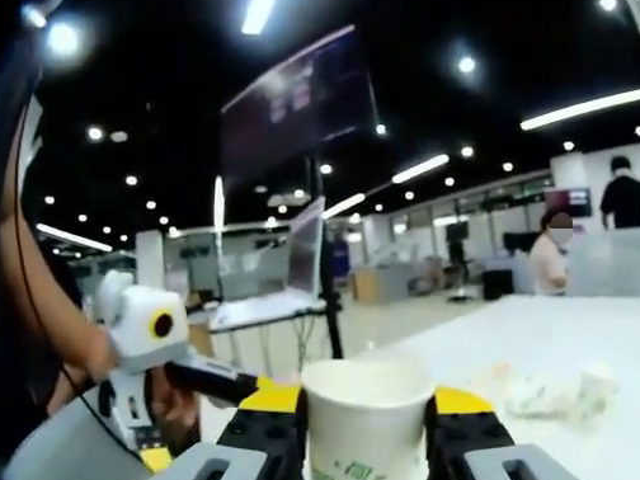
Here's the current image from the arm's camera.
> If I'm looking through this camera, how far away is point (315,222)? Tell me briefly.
Somewhere near 0.6 metres.
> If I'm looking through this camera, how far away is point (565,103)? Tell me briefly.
Somewhere near 2.1 metres.
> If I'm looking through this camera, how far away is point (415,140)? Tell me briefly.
Somewhere near 3.9 metres.
